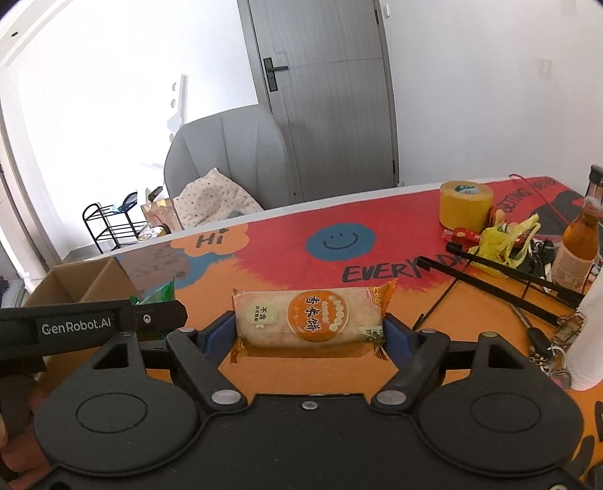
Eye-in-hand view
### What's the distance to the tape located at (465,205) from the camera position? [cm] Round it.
The depth is 33 cm.

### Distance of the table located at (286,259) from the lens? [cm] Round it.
37 cm or so.

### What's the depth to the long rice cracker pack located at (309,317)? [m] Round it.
Depth: 0.12 m.

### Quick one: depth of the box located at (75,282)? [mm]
Looks like 274 mm.

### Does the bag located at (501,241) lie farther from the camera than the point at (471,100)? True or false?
False.

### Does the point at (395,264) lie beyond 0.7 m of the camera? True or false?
False.

